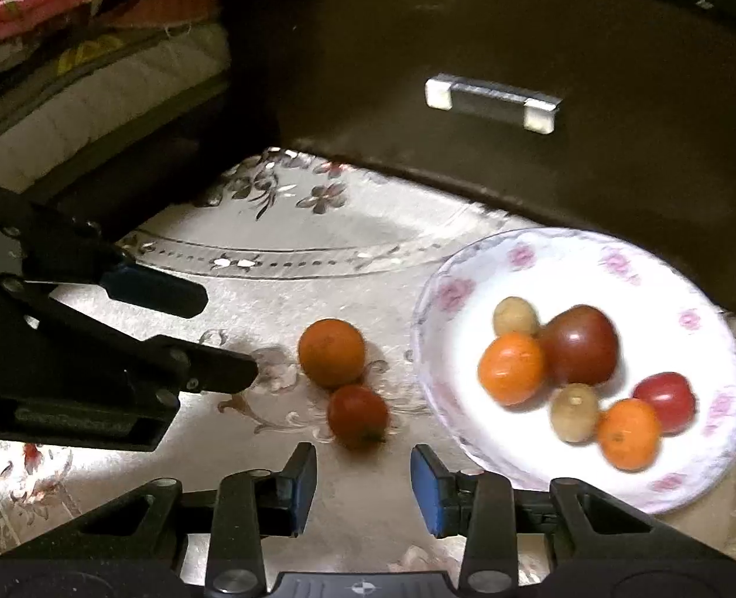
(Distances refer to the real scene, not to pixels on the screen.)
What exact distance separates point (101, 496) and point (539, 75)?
35.5 centimetres

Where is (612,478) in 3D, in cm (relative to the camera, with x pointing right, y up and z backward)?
(11.0, -7.7, -15.9)

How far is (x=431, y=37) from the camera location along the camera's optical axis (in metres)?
0.264

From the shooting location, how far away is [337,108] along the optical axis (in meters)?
0.357

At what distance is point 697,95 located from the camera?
17.6 cm

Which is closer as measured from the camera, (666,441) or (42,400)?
(42,400)

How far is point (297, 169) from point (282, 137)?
54 mm

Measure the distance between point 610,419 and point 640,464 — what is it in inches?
0.98

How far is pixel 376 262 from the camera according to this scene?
295mm

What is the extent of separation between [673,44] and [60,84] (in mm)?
440

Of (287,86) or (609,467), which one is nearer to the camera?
(609,467)

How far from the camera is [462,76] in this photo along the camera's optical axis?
0.887 ft

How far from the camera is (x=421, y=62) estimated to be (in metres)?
0.282

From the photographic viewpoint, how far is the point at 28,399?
80mm

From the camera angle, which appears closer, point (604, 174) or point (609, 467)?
point (609, 467)

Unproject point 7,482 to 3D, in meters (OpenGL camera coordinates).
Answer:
(-0.223, -0.104, -0.179)

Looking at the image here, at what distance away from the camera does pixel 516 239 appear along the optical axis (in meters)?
0.254

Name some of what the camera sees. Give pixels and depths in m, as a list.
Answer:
- dark red tomato (578,345): 0.180 m
- small red tomato (359,417): 0.188 m
- white floral plate (715,464): 0.132 m
